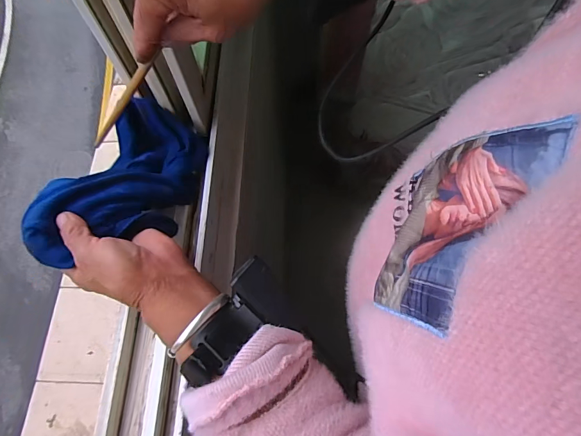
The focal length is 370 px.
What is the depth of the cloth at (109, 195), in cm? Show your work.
Endpoints: (191, 128), (51, 268)
True span ~ 19.4 cm
Apparent span = sqrt((191 - 51)**2 + (268 - 128)**2) = 198 px
Depth = focal length * true span / apparent span = 370 * 19.4 / 198 = 36.3 cm
